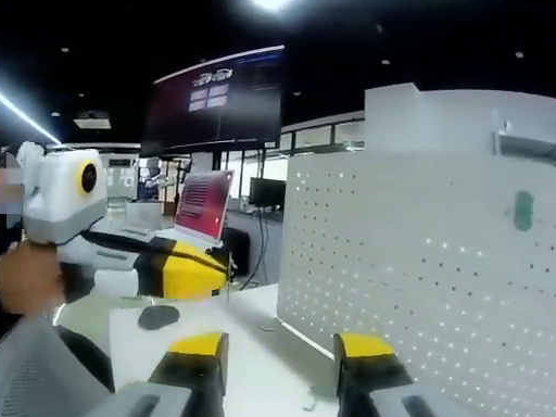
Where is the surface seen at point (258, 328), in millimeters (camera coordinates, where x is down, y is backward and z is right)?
(264, -456, -42)

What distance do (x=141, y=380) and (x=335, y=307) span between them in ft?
1.170

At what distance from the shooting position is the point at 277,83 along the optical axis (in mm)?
608

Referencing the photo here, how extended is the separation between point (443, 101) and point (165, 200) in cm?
493.2

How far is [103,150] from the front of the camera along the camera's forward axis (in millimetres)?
4487

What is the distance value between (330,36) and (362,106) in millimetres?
1603

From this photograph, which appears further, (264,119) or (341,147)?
(341,147)

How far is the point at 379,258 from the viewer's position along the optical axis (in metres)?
0.306

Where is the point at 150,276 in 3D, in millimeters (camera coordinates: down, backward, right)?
(43, -130, -85)

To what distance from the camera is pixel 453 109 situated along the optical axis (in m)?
1.940

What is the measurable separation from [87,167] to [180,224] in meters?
0.797

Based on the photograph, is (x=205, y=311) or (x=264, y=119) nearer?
(x=205, y=311)

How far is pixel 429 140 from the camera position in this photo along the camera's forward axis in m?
2.200

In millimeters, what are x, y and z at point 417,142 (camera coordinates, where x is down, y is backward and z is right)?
(-816, -2304, 1655)

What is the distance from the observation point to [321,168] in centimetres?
40.0

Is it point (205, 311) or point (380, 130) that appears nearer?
point (205, 311)

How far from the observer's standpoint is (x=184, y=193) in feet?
3.003

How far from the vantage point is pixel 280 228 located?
2452mm

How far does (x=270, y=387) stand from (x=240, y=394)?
5.2cm

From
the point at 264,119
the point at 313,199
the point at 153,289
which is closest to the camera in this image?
the point at 153,289

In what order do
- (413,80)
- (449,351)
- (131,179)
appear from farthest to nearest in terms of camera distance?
(131,179) → (413,80) → (449,351)

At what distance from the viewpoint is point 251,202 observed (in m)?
2.903

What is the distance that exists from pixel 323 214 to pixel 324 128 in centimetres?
422.4
